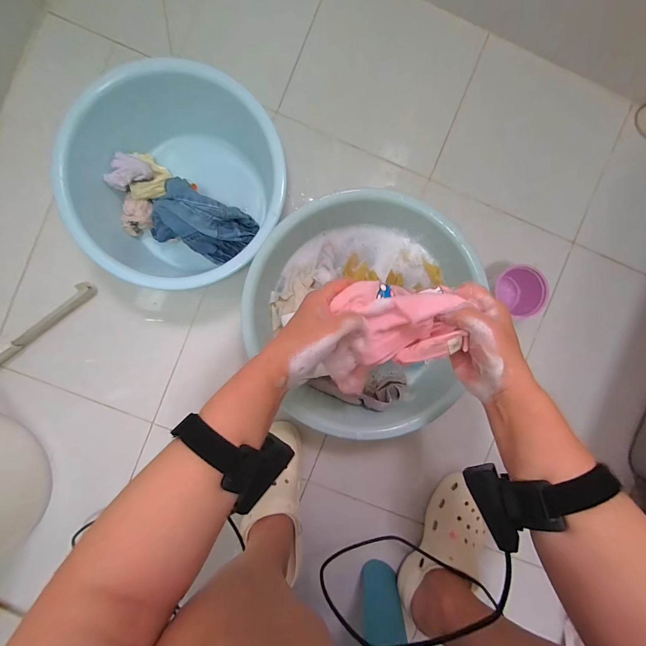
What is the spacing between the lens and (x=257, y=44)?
0.615 meters

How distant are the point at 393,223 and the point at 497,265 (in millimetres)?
231

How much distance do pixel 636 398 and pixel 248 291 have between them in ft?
2.439

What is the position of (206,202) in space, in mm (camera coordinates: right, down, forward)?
(-167, -172, 442)

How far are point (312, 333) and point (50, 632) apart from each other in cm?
23.5

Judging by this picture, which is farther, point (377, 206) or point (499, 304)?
point (377, 206)

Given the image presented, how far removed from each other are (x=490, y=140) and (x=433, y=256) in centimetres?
28.0

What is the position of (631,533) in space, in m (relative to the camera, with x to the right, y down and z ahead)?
(0.224, 0.152, 0.223)

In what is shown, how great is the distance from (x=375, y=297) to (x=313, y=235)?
0.221 m

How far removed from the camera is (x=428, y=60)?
0.560 metres

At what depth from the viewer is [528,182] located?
0.573 meters

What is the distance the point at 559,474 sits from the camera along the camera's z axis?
245mm

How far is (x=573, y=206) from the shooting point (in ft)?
1.908

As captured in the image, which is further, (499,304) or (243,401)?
(499,304)

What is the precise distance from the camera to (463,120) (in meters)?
0.564

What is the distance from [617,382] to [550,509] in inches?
20.68

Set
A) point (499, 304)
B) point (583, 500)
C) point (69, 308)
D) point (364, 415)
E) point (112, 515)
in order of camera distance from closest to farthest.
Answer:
point (112, 515), point (583, 500), point (499, 304), point (364, 415), point (69, 308)

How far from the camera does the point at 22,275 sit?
535 mm

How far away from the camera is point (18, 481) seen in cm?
45.6

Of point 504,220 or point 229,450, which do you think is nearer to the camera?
point 229,450

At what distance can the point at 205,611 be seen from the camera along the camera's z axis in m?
0.204

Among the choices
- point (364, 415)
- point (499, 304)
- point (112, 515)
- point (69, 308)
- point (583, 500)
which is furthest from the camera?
point (69, 308)

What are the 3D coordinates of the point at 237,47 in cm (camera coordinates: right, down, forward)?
(-16.7, -53.9, 60.3)
